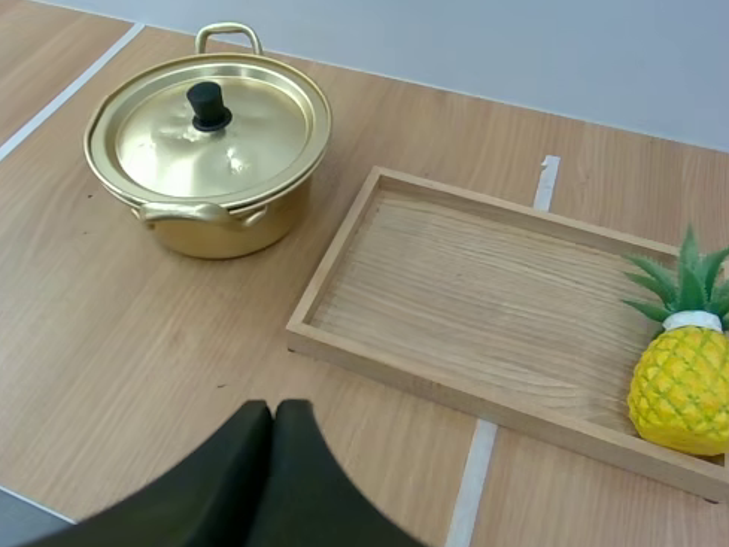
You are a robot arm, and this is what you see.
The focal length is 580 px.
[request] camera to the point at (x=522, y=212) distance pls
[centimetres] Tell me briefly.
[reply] Around 42.2 cm.
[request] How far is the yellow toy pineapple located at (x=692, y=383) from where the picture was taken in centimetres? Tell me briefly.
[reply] I'd estimate 29.7 cm.
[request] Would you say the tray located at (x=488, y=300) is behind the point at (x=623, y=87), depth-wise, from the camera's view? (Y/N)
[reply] N
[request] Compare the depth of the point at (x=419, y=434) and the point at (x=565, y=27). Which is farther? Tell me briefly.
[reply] The point at (x=565, y=27), I'd say.
